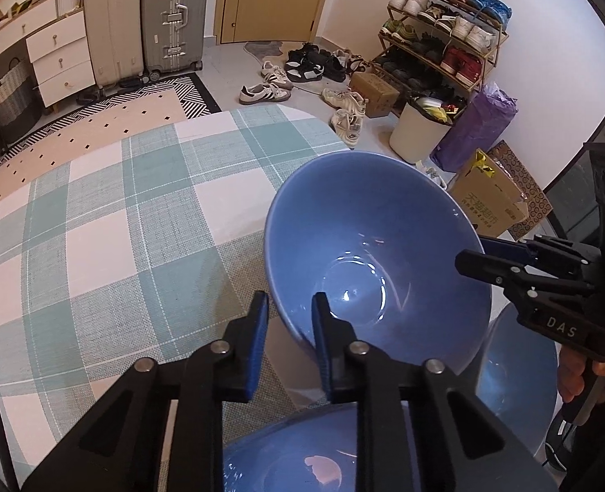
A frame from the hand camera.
<question>Checking: how far is the surface at (257, 71) from my camera right now?</question>
<answer>Its depth is about 1324mm.</answer>
<question>Checking: how far is the surface at (475, 179) from my camera right now?</question>
<answer>Its depth is about 857mm.</answer>
<question>Checking: how far is the surface at (294, 52) from my camera right now?</question>
<answer>Its depth is about 1395mm.</answer>
<question>Checking: how far is the surface at (383, 131) from my camera right now?</question>
<answer>Its depth is about 1274mm.</answer>
<question>Checking: how far is the surface at (421, 48) from my camera right now?</question>
<answer>Its depth is about 1005mm.</answer>
<question>Checking: how far is the surface at (312, 113) from my camera right now?</question>
<answer>Its depth is about 1142mm.</answer>
<question>What's the distance between the surface at (257, 71) and the surface at (421, 48)?</question>
<answer>Roughly 1064mm in a straight line.</answer>
<question>Is the surface at (166, 44) in excess of 500mm from the lens?</question>
<answer>yes</answer>
